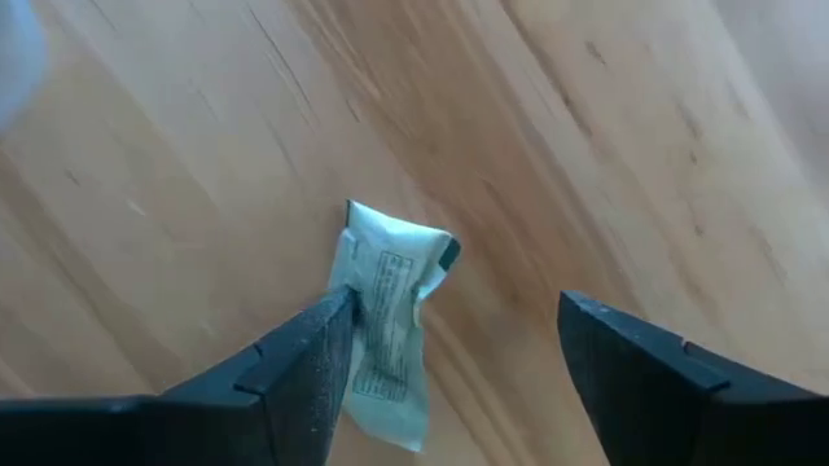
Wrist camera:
Prompt: Is the packet located at (395, 256) on the gripper's right or left side?
Response: left

